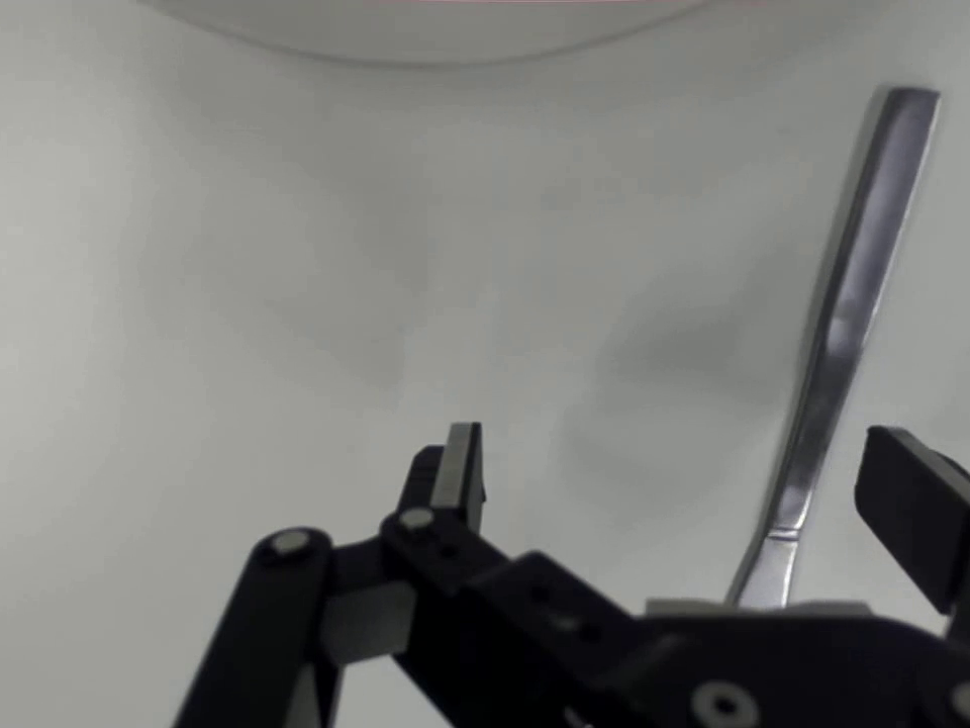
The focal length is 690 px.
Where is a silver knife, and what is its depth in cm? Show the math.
Location: (850, 334)
Edges: (812, 341), (859, 356)
Size in the image = √((859 - 812)² + (356 - 341)²) = 49 px
Physical size ≈ 1.2 cm
Depth = focal length · physical size / size in the image = 690 · 1.2 / 49 = 16.9 cm
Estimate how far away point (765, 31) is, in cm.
14.2
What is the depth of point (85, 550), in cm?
22.1
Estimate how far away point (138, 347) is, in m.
0.187
